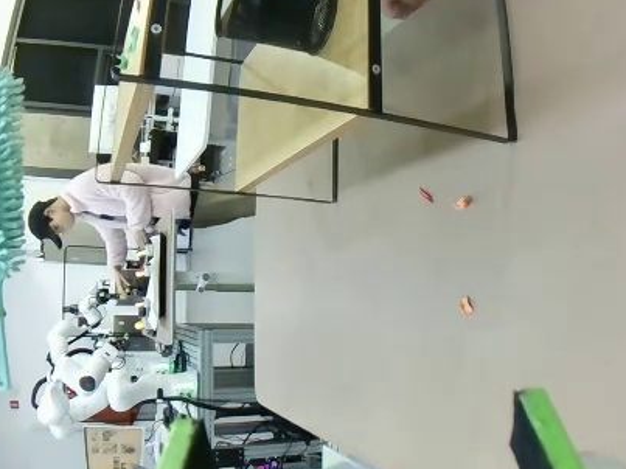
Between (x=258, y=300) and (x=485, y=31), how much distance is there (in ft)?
2.633

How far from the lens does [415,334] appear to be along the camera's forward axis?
643mm

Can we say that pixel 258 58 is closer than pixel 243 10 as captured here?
No

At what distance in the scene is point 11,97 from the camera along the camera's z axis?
651 millimetres

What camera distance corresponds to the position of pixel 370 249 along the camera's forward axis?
758mm

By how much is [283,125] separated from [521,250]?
11.51 inches

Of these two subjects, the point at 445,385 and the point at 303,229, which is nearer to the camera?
the point at 445,385

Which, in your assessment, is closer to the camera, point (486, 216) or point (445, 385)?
point (486, 216)

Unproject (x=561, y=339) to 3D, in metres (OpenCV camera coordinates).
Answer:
(0.210, 0.089, 0.438)

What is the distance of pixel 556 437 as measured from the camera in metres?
0.108

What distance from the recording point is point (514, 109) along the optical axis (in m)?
0.504

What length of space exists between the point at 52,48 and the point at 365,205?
5.502m

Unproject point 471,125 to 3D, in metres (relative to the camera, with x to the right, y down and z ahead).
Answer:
(0.165, -0.115, 0.564)

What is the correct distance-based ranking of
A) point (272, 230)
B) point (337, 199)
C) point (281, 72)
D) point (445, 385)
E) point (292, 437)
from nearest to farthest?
1. point (445, 385)
2. point (281, 72)
3. point (337, 199)
4. point (272, 230)
5. point (292, 437)

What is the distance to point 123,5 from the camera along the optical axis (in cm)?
531.3

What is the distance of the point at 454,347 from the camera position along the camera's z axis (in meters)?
0.573

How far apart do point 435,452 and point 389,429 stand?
10.3 cm

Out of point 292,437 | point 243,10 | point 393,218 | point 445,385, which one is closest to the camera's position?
point 243,10

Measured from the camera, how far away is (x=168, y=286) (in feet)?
7.505

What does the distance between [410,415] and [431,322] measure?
12.2 centimetres

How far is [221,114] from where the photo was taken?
2.282 metres

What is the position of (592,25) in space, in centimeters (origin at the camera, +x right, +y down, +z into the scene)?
(23.4, -17.9, 41.1)

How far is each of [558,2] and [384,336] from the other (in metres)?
0.450
